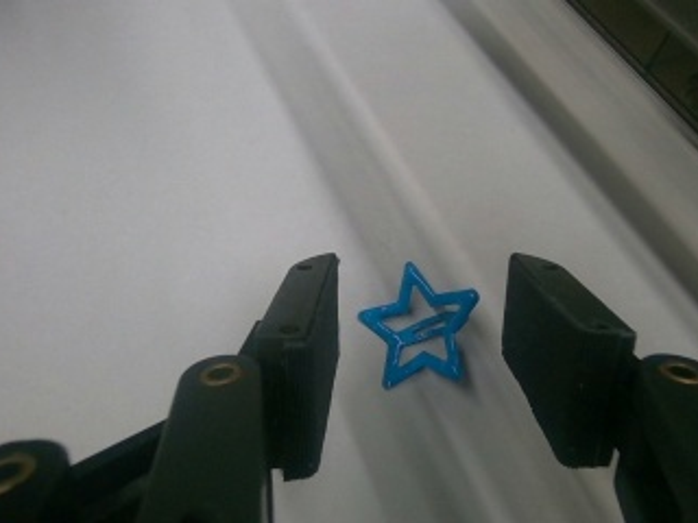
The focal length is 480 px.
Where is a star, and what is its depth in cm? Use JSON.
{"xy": [452, 303], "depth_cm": 12.2}
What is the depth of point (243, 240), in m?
0.136
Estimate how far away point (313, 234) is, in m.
0.136
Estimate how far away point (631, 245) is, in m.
0.133
